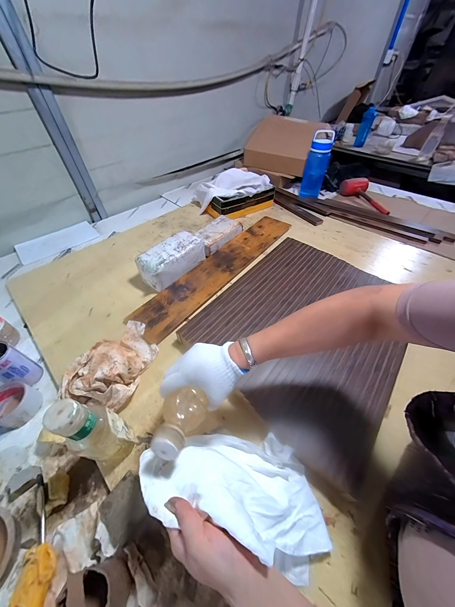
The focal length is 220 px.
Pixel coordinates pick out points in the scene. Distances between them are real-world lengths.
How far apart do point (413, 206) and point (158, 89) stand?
4.472 ft

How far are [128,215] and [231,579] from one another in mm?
1227

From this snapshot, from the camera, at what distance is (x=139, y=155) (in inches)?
44.25

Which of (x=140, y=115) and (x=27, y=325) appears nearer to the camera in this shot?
(x=27, y=325)

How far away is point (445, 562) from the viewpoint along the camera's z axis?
19.7 centimetres

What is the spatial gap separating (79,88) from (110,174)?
11.16 inches

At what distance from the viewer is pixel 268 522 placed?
0.305m

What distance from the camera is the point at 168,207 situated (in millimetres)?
1161

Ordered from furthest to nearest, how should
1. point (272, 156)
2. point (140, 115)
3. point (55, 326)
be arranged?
point (272, 156), point (140, 115), point (55, 326)

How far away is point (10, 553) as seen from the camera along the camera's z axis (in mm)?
341

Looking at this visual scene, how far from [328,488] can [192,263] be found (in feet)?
2.161

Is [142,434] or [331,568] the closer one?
[331,568]

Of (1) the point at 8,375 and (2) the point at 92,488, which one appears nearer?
(2) the point at 92,488

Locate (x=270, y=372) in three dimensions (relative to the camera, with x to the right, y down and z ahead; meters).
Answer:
(0.096, 0.153, 0.488)

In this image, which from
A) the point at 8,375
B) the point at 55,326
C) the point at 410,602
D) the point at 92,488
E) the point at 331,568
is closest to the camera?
the point at 410,602

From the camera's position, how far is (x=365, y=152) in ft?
5.857

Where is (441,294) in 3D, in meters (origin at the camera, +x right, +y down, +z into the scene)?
(0.235, -0.010, 0.241)

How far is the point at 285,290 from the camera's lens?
650 millimetres

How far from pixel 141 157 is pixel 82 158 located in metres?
0.322

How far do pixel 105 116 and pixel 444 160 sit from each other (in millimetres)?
2040

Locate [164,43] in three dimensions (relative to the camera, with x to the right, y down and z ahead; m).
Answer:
(-0.309, -1.273, 1.076)

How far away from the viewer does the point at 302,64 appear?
4.910 feet

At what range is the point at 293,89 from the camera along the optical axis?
1.597 meters
